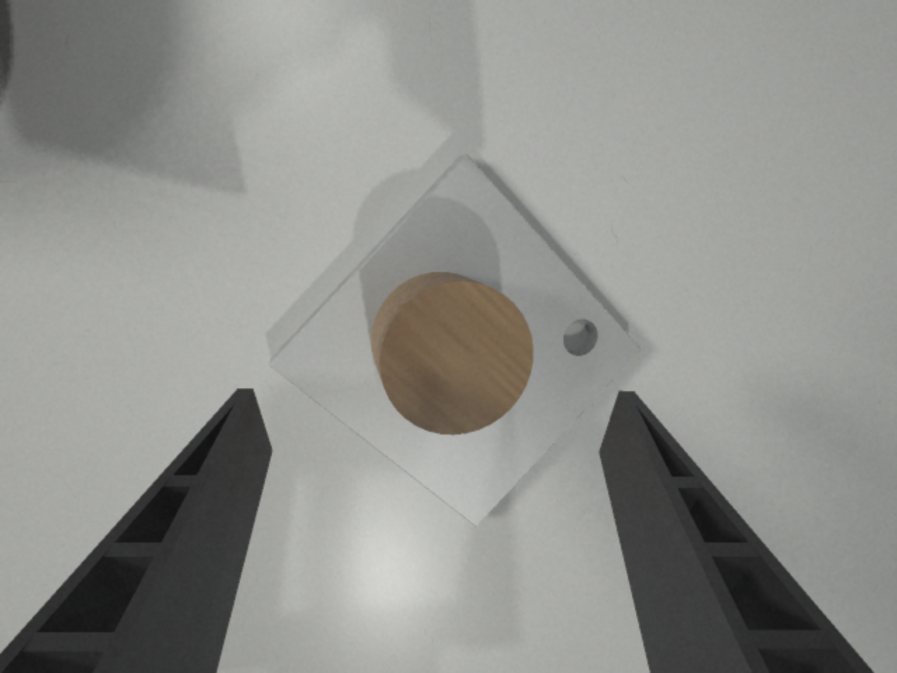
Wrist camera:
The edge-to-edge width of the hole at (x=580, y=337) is 1.2 centimeters.
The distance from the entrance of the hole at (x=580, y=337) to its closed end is 0.7 centimeters.
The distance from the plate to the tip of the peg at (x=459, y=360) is 2.4 centimeters.
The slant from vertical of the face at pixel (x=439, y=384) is 90°.
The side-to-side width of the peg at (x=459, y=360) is 4.1 centimeters.
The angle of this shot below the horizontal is 71°.
